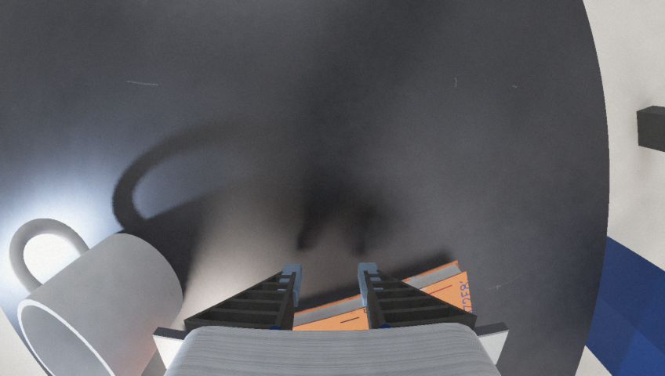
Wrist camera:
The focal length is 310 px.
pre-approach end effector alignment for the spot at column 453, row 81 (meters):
right by 0.06, then up by 0.10
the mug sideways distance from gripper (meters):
left by 0.11
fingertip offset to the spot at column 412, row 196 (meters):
right by 0.04, then up by 0.04, then forward by 0.01
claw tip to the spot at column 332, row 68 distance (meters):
0.10
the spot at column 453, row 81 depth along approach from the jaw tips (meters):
0.01
